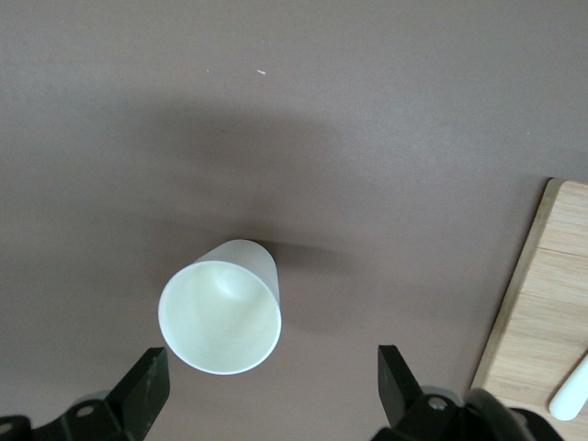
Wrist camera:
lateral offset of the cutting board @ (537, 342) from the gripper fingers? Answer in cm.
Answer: Right 20.4 centimetres
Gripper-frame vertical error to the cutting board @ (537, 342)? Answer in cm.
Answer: Down 4.9 centimetres
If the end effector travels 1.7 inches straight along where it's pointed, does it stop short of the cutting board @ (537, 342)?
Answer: Yes
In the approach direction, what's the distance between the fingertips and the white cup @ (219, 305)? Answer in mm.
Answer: 114 millimetres
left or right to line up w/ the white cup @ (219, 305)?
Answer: Left
